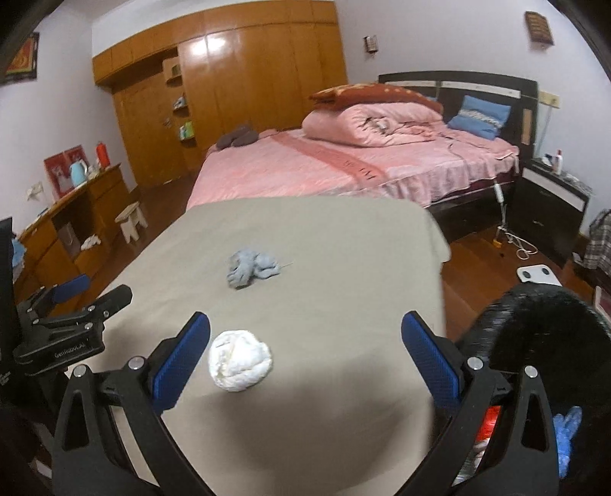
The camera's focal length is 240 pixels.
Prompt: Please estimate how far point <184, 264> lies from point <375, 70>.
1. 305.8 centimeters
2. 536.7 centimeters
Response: 1. 305.8 centimeters

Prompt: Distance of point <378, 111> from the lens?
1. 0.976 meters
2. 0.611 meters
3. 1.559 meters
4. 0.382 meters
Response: 1. 0.976 meters

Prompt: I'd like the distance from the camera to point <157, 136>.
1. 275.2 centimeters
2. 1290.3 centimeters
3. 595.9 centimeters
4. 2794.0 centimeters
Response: 1. 275.2 centimeters

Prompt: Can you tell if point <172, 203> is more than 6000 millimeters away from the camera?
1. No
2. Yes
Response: 1. No

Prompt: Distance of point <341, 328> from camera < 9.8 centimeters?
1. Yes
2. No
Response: 2. No

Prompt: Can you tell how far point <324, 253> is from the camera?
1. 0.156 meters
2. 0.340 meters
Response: 2. 0.340 meters

